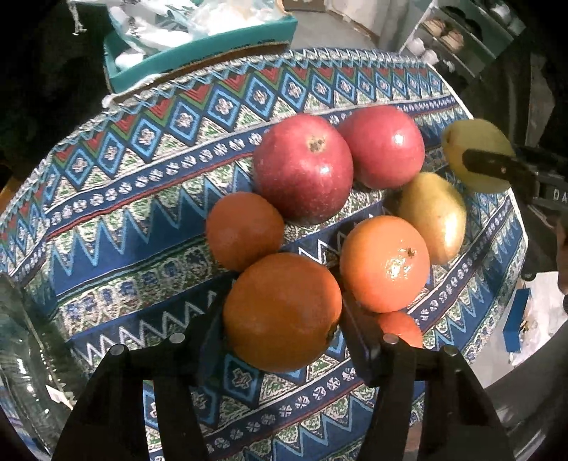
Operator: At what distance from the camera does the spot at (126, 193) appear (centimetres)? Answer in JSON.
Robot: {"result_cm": 13.5}
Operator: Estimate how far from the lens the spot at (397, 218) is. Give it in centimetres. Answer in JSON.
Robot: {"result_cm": 13.3}
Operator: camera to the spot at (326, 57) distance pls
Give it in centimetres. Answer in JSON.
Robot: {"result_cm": 18.8}
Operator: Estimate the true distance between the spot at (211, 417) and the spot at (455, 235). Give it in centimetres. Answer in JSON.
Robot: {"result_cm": 21.9}
